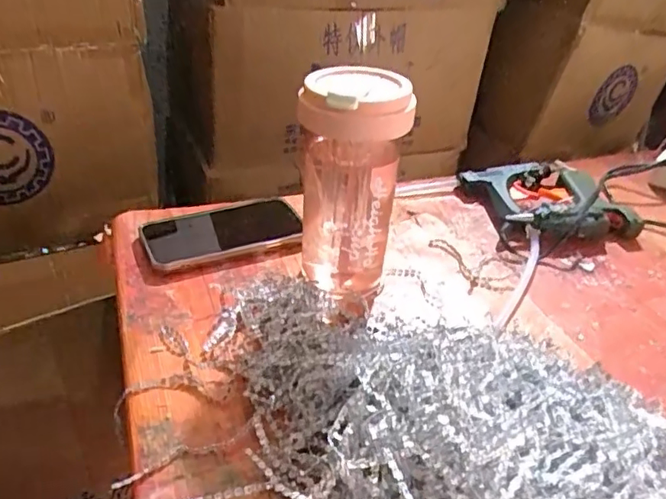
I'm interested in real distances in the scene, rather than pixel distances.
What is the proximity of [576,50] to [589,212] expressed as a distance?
4.172 feet

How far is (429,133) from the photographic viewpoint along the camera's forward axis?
5.710ft

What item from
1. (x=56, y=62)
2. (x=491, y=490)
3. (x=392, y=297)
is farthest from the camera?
(x=56, y=62)

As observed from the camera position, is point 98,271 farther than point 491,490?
Yes

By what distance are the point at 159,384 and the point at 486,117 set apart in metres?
1.587

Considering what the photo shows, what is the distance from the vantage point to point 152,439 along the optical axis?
34.3cm

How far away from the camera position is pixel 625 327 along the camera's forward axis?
1.547 feet

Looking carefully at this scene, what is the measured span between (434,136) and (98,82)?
103.2 cm

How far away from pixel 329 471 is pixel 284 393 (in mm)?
66

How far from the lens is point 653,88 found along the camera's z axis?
1.937 m

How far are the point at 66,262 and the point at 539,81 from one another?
1383 mm

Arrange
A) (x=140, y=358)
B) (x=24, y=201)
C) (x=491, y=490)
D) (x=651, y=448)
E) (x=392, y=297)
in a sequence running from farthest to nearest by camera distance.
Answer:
(x=24, y=201), (x=392, y=297), (x=140, y=358), (x=651, y=448), (x=491, y=490)

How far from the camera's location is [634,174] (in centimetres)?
66.9

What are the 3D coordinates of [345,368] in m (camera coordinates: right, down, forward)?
(0.007, 0.072, 0.342)

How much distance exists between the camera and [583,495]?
276mm

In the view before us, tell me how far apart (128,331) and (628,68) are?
1.823 m

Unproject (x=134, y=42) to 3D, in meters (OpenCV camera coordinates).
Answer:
(-0.371, -0.388, 1.032)

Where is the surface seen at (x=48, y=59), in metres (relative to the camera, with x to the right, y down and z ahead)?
(-0.523, -0.351, 1.005)

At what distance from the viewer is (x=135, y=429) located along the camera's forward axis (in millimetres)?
348

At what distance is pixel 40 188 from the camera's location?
1.116 m

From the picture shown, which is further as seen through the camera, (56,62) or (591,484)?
(56,62)

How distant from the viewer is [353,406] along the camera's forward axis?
1.019 ft

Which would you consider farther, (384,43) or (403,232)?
(384,43)
